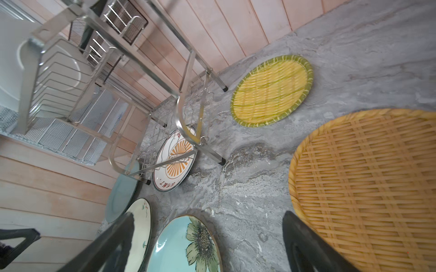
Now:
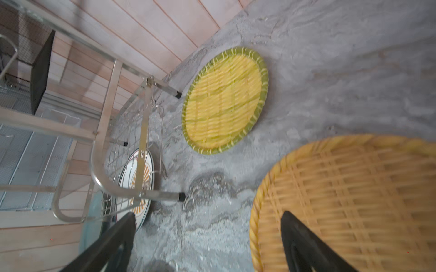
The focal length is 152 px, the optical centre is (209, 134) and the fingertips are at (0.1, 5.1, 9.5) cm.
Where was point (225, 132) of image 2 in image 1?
[270, 113]
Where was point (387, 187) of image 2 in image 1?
[397, 142]
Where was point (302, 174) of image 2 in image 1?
[335, 136]
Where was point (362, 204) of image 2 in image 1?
[379, 153]
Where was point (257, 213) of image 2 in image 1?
[296, 162]
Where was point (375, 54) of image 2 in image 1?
[398, 66]
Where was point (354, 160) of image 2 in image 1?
[376, 126]
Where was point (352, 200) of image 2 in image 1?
[372, 151]
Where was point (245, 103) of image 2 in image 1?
[290, 93]
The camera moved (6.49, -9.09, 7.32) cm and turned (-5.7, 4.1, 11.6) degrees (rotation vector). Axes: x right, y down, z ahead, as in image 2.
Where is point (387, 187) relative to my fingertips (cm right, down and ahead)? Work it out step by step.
Same point in image 1: (397, 142)
Lens distortion: small
With the camera's turn undone = (397, 142) rotated by (5.7, -4.1, -11.6) degrees = (370, 93)
Parallax in y = 93 - 187 = -94 px
Pixels from centre = 93 - 134 = -41 px
Depth = (focal length * move down - pixels from centre * move ahead) / parallax = (152 * (-9.09) - (-41) * 7.32) / (-94) = (-1381.68 - (-300.12)) / (-94) = -1081.56 / (-94) = 11.5 cm
Right of the camera ≈ 13.5 cm
Down from the camera ≈ 3.8 cm
Offset = (right, down, depth) - fingertips = (13.5, 3.8, 11.5) - (0.1, 5.1, 9.5) = (13.4, -1.3, 2.0) cm
Is that point where the fingertips would close? no
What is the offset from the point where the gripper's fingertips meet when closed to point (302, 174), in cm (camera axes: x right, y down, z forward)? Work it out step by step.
Same point in image 1: (335, 136)
Lens distortion: small
With the camera's turn undone = (335, 136) rotated by (5.7, -4.1, -11.6) degrees = (315, 98)
Parallax in y = 98 - 174 = -76 px
Pixels from centre = 98 - 134 = -36 px
Depth = (focal length * move down - pixels from centre * move ahead) / parallax = (152 * (-9.09) - (-36) * 7.32) / (-76) = (-1381.68 - (-263.52)) / (-76) = -1118.16 / (-76) = 14.7 cm
Right of the camera ≈ 9.0 cm
Down from the camera ≈ 3.6 cm
Offset = (right, down, depth) - fingertips = (9.0, 3.6, 14.7) - (0.1, 5.1, 9.5) = (8.9, -1.5, 5.2) cm
Is that point where the fingertips would close? no
